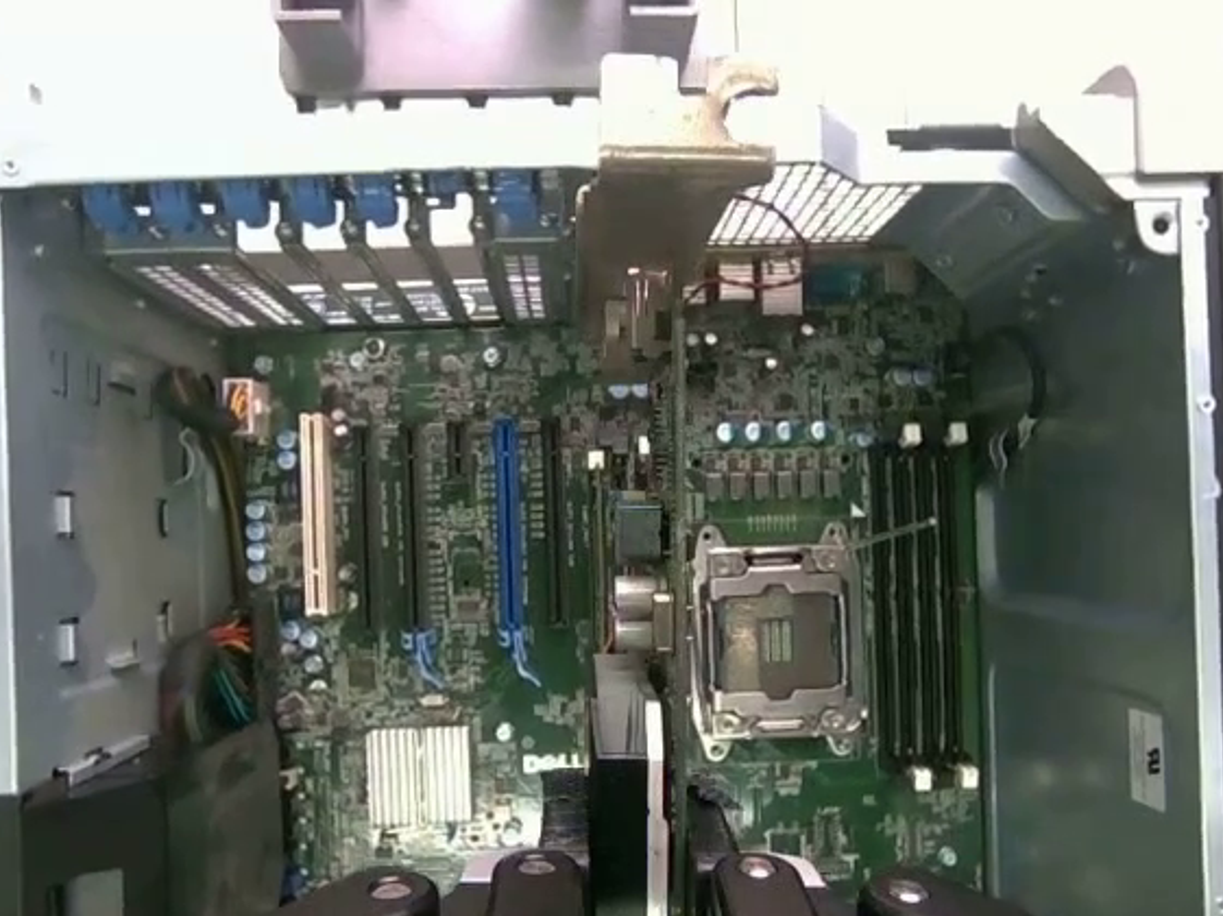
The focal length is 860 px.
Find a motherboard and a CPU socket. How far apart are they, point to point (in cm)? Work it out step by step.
Motherboard: pixel (469, 507), depth ≈ 37.7 cm
CPU socket: pixel (779, 644), depth ≈ 37.7 cm
Offset in the image plane ≈ 14.9 cm
Depth offset = 37.7 − 37.7 = 0.0 cm
Total distance = √(offset in the image plane² + depth offset²) = √(14.9² + 0.0²) = 14.9 cm
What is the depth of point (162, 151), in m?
0.226
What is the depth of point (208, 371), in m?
0.358
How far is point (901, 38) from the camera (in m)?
0.403
